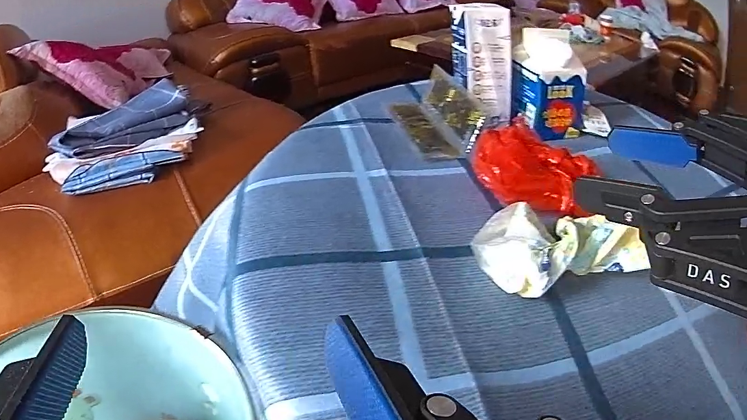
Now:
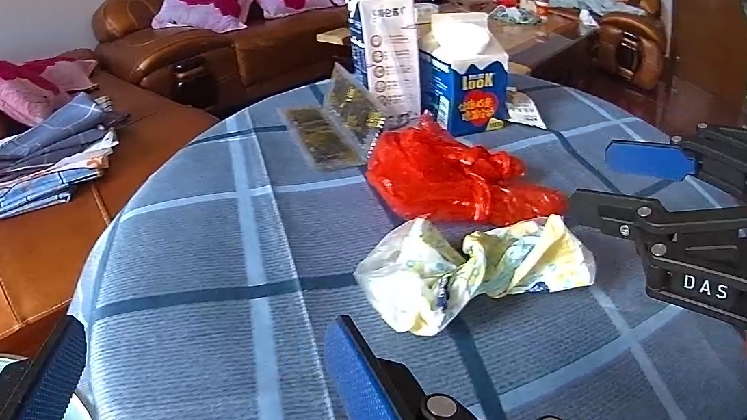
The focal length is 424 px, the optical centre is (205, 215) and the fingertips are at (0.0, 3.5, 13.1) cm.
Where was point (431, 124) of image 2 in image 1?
[524, 125]
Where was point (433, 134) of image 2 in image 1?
[526, 134]
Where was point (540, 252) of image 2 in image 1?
[617, 237]
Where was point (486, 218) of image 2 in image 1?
[570, 209]
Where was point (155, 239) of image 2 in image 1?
[286, 207]
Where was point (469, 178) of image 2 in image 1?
[556, 174]
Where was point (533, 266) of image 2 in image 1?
[611, 249]
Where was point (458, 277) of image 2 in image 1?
[556, 249]
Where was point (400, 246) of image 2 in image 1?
[507, 223]
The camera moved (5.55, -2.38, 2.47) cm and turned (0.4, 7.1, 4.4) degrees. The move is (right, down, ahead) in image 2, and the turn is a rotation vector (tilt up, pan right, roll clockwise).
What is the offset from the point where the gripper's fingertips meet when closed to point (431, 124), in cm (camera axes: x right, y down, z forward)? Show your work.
Match in image 1: (524, 125)
Lens distortion: too large to triangulate
Estimated depth ≈ 28.3 cm
Right of the camera ≈ 17.2 cm
Down from the camera ≈ -6.9 cm
From the fingertips = (right, down, depth) - fingertips = (17.2, -6.9, 28.3) - (0.0, 3.5, 13.1) = (17.2, -10.4, 15.2) cm
Between the fingers? no
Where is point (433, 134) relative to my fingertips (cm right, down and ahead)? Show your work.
Match in image 1: (526, 134)
Lens distortion: too large to triangulate
Estimated depth ≈ 27.8 cm
Right of the camera ≈ 17.0 cm
Down from the camera ≈ -6.0 cm
From the fingertips = (right, down, depth) - fingertips = (17.0, -6.0, 27.8) - (0.0, 3.5, 13.1) = (17.0, -9.5, 14.7) cm
Between the fingers? no
